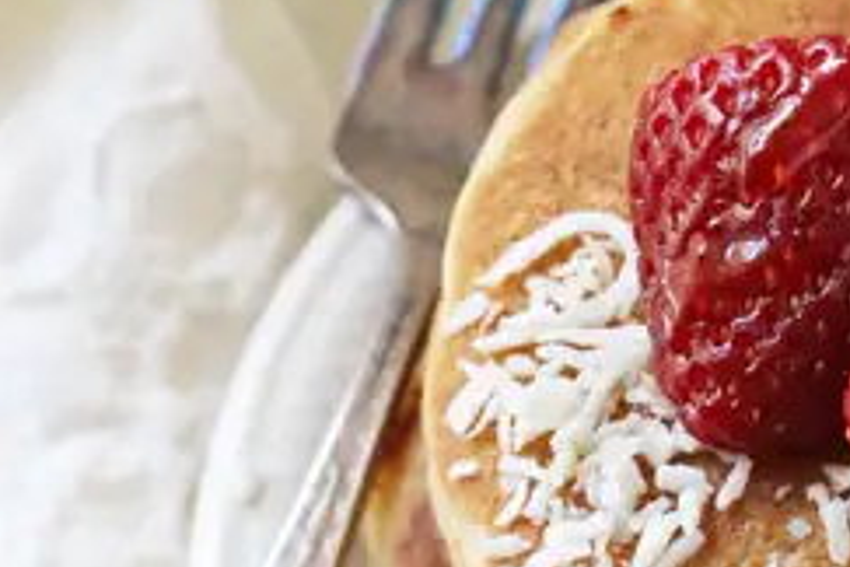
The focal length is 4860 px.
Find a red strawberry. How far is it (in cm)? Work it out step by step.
Position in the image: (785, 236)
Opposite edges: (774, 449), (795, 43)
Apparent size = √((795 − 774)² + (449 − 43)²) = 407 px
True size ≈ 3.3 cm
Distance = focal length × true size / apparent size = 4860 × 3.3 / 407 = 39.4 cm
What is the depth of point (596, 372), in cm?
41.1
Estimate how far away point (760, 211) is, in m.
0.397
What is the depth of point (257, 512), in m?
0.437
